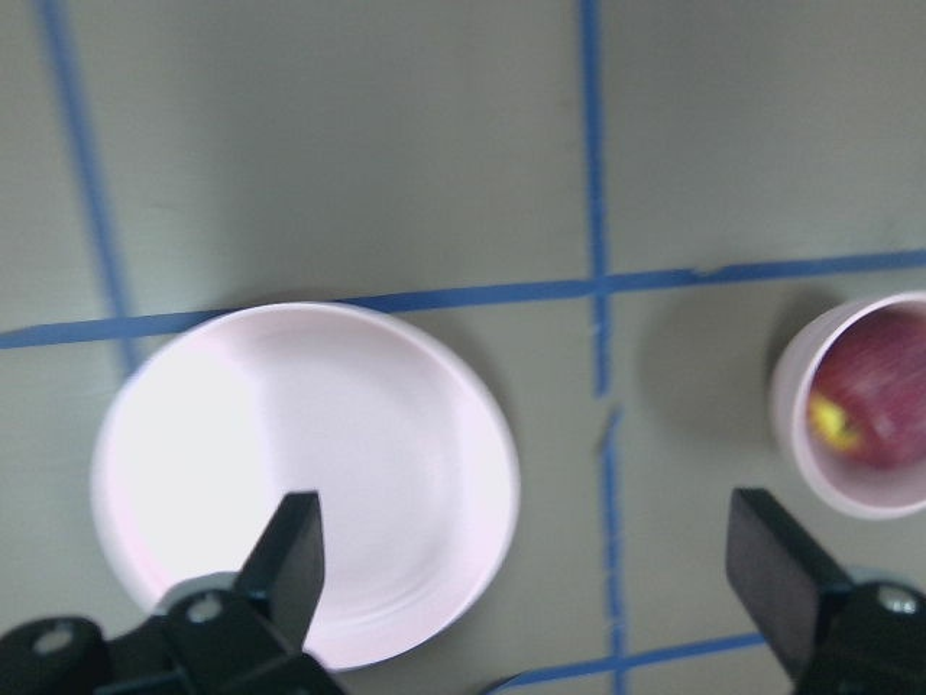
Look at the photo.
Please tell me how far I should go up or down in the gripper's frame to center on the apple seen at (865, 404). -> 30 mm down
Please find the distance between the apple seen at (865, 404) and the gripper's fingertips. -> around 266 mm
